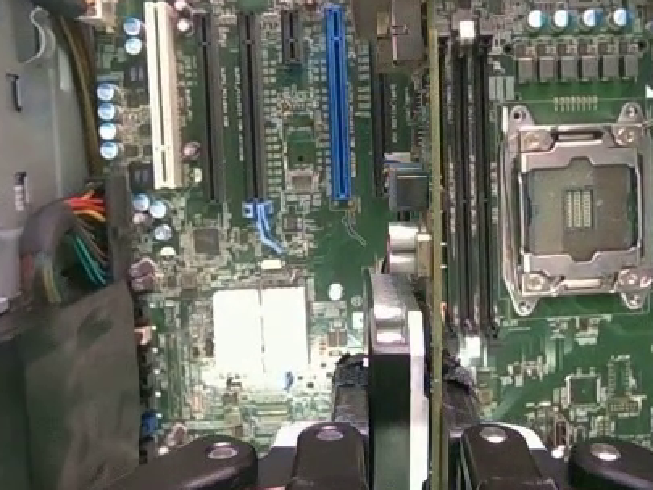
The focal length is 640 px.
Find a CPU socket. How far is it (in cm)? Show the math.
Location: (576, 182)
Edges: (576, 125), (578, 294)
Apparent size = √((578 − 576)² + (294 − 125)²) = 169 px
True size ≈ 8.3 cm
Distance from the camera = focal length × true size / apparent size = 640 × 8.3 / 169 = 31.4 cm
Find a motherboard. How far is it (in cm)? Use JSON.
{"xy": [268, 147], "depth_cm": 30.7}
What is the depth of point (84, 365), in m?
0.237
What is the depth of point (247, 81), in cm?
30.3
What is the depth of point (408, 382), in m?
0.132
